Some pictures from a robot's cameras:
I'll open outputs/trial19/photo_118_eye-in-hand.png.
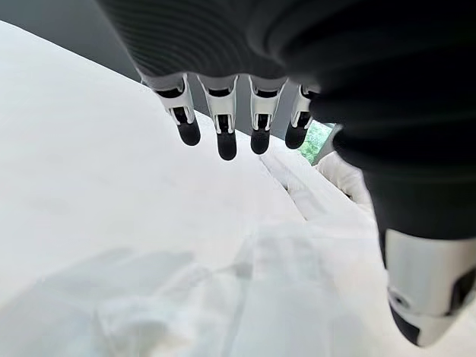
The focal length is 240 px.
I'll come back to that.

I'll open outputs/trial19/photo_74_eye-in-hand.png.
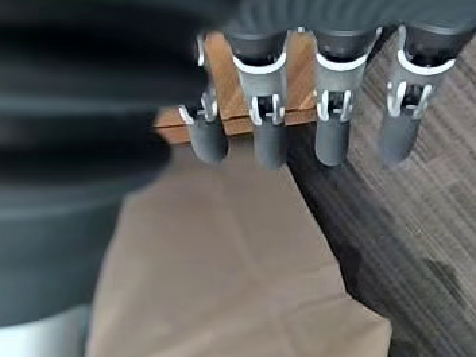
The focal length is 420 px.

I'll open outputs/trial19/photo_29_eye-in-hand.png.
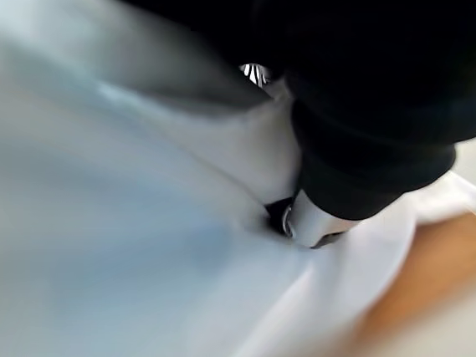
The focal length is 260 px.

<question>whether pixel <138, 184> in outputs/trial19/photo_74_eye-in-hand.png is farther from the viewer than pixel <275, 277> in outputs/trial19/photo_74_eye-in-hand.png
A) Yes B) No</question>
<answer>B) No</answer>
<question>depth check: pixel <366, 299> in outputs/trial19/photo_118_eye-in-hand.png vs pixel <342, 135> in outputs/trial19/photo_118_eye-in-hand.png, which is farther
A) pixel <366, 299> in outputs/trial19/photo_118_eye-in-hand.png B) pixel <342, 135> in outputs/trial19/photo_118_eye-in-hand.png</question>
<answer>A) pixel <366, 299> in outputs/trial19/photo_118_eye-in-hand.png</answer>
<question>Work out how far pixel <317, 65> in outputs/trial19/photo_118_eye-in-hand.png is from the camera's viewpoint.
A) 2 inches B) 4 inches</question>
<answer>A) 2 inches</answer>
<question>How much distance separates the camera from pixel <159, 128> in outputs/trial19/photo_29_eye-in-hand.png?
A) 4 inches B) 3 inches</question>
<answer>A) 4 inches</answer>
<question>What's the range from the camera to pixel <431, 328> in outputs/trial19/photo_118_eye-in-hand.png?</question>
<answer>3 inches</answer>
